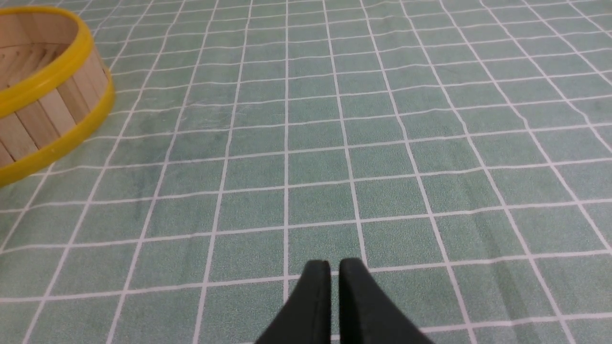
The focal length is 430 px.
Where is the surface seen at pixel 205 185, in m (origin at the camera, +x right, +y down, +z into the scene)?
(-0.083, 0.004, 0.328)

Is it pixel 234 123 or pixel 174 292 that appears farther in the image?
pixel 234 123

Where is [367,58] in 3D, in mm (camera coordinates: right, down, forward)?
(56, -129, 460)

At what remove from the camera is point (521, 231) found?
0.274 metres

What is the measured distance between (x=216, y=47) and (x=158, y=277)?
0.322 meters

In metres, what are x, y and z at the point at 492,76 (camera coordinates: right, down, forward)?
(0.168, -0.098, 0.413)

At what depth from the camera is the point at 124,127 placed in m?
0.394

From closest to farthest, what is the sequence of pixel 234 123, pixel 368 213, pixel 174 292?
1. pixel 174 292
2. pixel 368 213
3. pixel 234 123

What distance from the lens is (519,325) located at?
0.229m

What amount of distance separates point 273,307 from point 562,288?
0.531 ft

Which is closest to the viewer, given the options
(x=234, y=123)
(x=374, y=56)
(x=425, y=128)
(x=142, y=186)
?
(x=142, y=186)

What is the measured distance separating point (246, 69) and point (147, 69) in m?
0.113

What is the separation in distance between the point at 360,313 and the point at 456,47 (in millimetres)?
434

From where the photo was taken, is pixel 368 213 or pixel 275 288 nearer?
pixel 275 288

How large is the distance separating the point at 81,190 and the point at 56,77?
0.096 meters

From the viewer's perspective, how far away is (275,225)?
11.55 inches

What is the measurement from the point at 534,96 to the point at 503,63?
6.3cm

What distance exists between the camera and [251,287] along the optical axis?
0.846 ft

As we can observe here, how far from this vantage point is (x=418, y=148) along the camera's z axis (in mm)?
342

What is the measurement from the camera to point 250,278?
263 millimetres

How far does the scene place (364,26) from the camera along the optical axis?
0.519 meters

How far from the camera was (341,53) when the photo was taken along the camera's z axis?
47.2cm
